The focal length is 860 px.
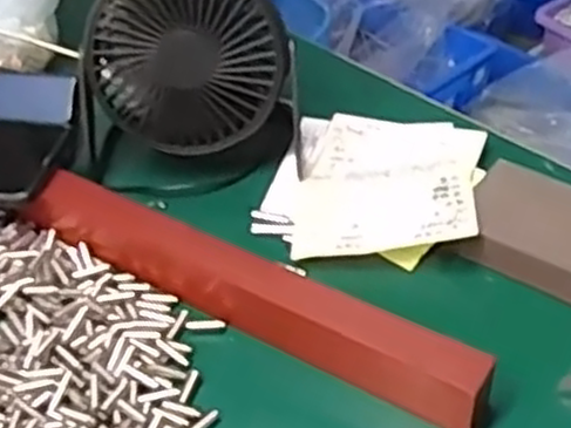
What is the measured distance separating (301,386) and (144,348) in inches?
3.42

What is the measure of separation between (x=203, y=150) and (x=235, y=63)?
0.066 meters

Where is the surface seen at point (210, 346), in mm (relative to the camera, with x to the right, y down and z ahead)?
(-41, 72, 471)

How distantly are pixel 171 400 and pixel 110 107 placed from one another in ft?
0.730

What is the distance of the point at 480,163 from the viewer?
0.566 meters

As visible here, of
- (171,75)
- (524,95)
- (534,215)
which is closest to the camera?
(534,215)

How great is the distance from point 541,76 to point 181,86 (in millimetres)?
1098

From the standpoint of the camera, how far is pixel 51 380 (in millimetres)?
449

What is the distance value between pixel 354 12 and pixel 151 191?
1.020m

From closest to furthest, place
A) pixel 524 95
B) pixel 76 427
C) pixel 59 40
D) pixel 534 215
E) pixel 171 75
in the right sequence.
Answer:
pixel 76 427 → pixel 534 215 → pixel 171 75 → pixel 59 40 → pixel 524 95

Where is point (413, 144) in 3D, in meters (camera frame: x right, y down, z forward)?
(0.086, -0.047, 0.580)

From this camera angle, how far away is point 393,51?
1.511m

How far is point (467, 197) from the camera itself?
522 millimetres

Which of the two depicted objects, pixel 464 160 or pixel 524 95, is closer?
pixel 464 160

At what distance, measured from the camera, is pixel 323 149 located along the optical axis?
60.3 centimetres

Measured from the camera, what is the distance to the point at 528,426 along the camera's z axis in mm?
427

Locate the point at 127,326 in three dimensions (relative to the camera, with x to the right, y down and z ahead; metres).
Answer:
(-0.087, 0.062, 0.472)

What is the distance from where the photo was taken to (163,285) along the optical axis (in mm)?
505

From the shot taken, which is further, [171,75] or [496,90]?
[496,90]

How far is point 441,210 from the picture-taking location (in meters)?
0.515

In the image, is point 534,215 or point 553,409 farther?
point 534,215

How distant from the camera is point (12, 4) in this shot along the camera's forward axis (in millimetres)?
661
